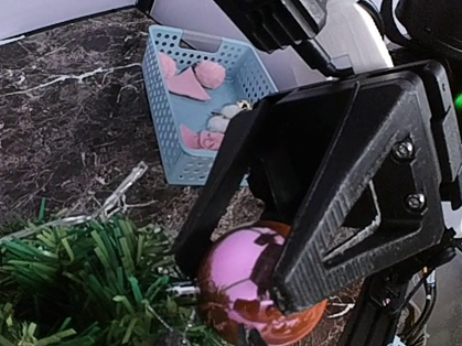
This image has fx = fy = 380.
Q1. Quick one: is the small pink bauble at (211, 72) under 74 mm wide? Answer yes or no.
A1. yes

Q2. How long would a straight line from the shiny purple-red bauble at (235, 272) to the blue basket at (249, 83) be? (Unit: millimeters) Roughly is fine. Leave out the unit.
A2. 607

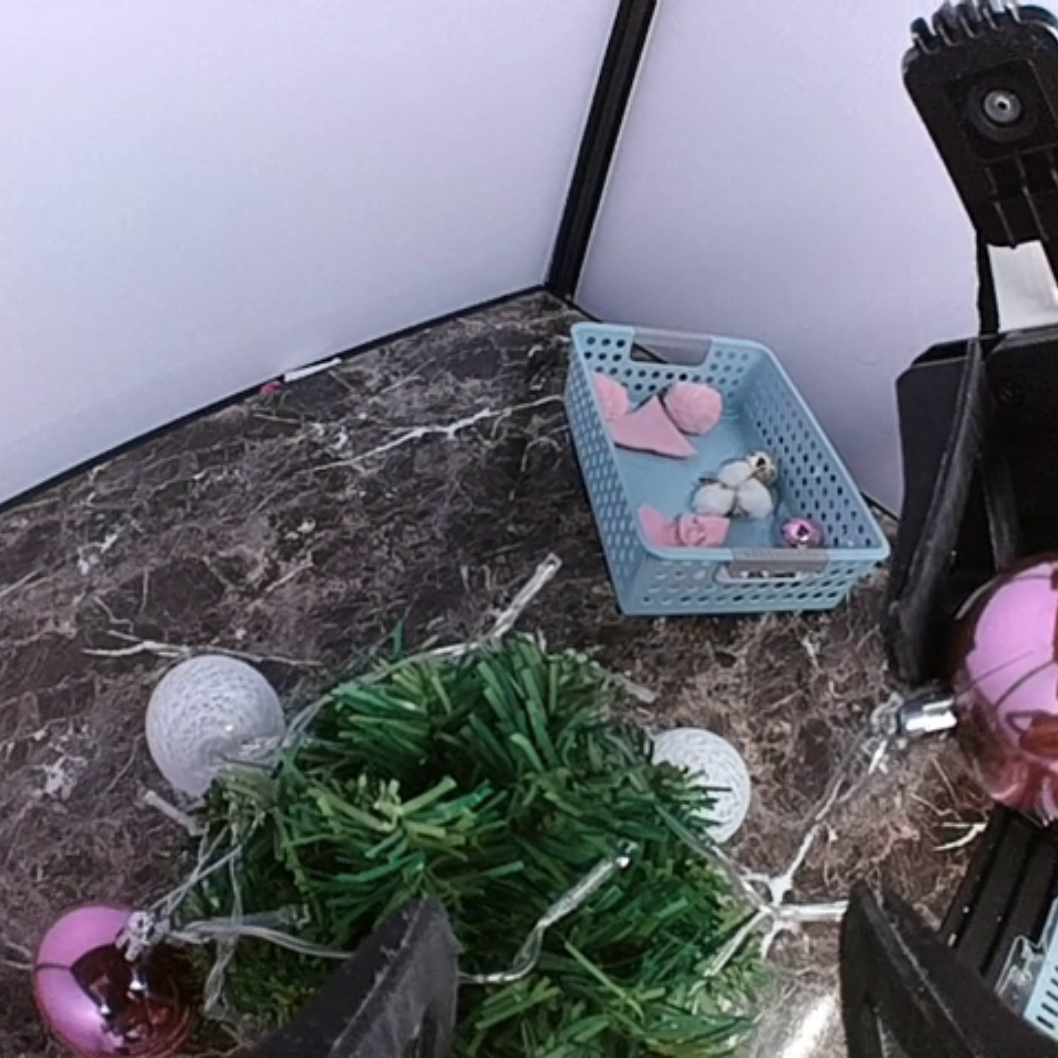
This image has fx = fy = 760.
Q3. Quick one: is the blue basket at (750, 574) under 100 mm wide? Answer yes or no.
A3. no

